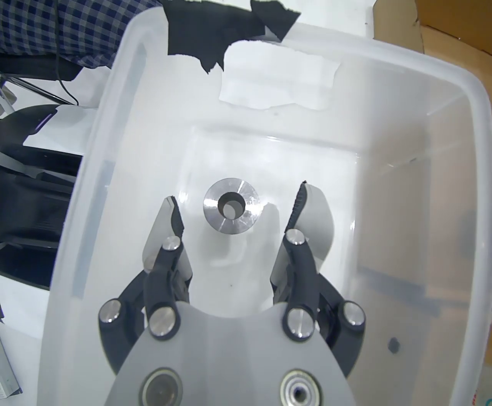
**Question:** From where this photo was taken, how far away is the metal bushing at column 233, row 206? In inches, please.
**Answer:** approx. 5.0 inches

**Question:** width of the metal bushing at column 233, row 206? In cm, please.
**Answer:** approx. 3.7 centimetres

